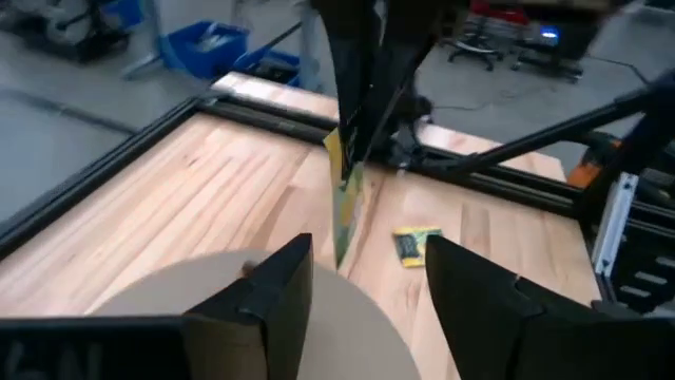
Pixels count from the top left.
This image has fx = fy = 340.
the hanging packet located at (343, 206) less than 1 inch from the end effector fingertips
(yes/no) no
